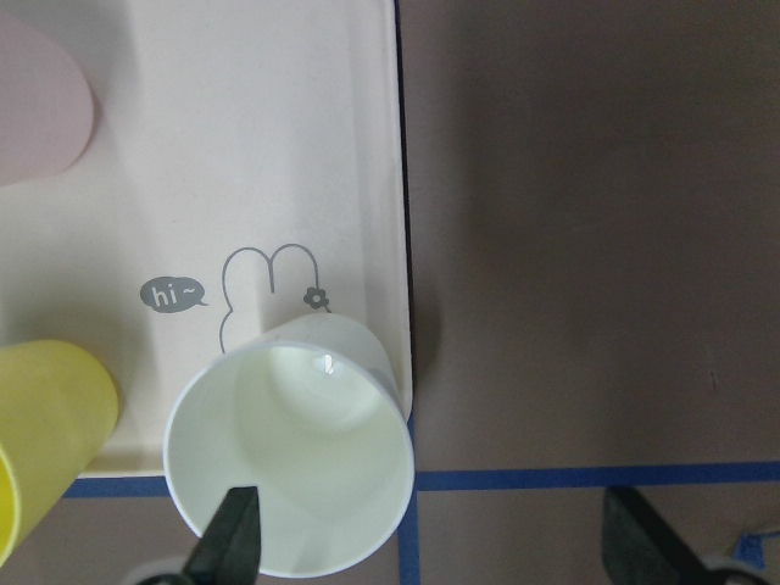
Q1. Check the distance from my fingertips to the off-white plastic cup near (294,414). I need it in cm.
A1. 11.3 cm

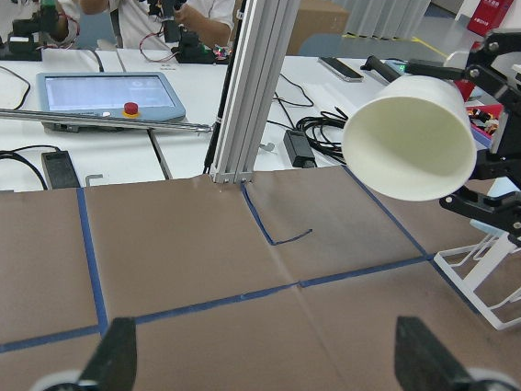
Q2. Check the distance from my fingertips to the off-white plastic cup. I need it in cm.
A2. 23.0 cm

